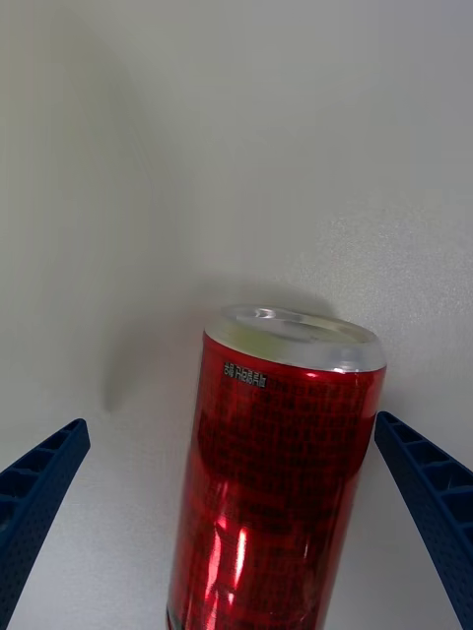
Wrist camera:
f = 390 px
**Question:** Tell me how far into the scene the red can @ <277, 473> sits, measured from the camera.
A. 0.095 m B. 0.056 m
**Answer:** A

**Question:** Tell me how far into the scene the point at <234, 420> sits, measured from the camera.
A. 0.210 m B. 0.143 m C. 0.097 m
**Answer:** C

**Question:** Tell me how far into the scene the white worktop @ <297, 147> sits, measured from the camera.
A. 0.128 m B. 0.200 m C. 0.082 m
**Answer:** A

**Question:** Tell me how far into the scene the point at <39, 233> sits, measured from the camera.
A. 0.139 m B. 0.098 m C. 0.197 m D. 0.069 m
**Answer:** A

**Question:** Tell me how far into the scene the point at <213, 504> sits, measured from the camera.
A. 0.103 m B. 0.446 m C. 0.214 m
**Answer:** A

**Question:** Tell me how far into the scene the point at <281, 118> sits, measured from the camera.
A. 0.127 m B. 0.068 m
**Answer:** A

